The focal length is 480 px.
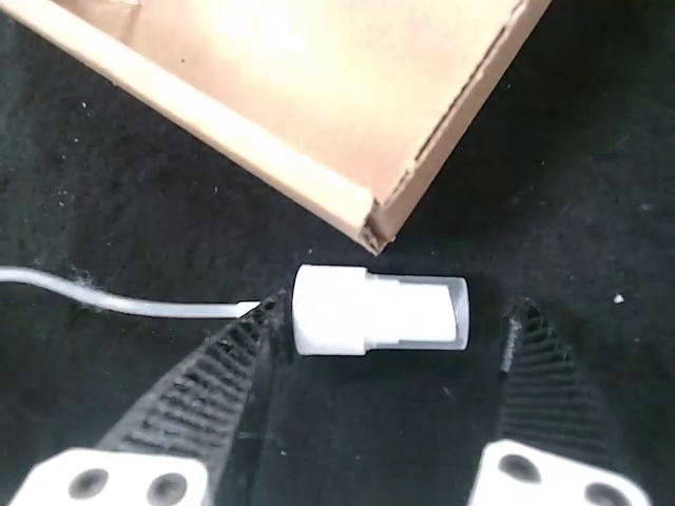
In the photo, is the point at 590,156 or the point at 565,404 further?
the point at 590,156

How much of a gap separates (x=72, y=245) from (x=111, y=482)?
11.1 centimetres

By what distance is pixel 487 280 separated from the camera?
137 millimetres

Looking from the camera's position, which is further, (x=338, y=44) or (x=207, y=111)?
(x=338, y=44)

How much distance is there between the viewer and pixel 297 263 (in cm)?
15.0

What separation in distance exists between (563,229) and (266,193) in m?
0.089

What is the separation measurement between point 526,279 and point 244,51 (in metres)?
0.114

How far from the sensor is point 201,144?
161mm

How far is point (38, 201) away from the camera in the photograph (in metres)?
0.169

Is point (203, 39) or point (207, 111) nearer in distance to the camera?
point (207, 111)

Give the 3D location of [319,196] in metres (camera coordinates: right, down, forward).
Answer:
(-0.002, -0.011, 0.099)

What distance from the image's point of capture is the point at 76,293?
0.534ft

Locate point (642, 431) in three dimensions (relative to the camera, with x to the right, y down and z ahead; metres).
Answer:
(0.081, 0.047, 0.125)

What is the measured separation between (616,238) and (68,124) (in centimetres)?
18.0

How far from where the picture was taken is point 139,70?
11.2 cm

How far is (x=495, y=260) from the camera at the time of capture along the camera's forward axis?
138mm

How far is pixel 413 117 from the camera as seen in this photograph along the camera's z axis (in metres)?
0.145

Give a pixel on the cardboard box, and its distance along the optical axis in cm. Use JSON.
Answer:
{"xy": [317, 117], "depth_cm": 15.1}
